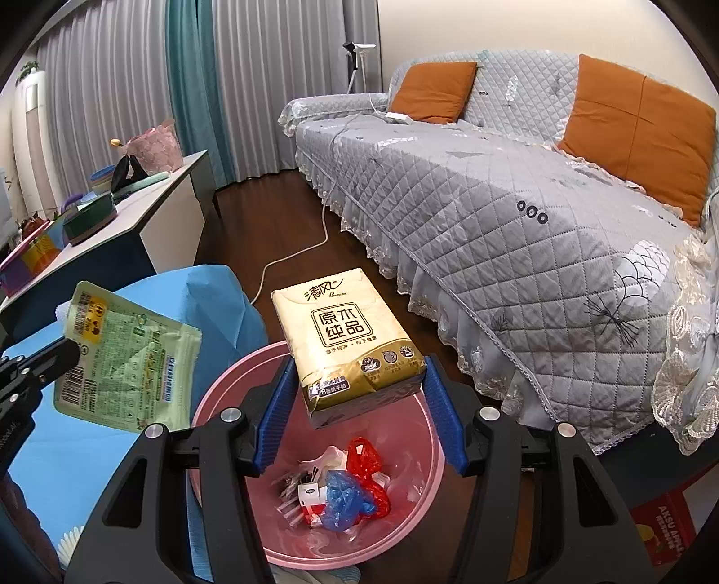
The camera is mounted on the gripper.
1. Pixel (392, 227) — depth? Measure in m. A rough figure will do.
0.64 m.
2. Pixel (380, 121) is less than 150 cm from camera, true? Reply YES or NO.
YES.
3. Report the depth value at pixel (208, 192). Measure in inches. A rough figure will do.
42 in.
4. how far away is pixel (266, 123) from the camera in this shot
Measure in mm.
1761 mm.
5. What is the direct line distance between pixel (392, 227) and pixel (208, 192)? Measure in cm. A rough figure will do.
94 cm.
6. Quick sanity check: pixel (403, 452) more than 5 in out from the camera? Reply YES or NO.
YES.
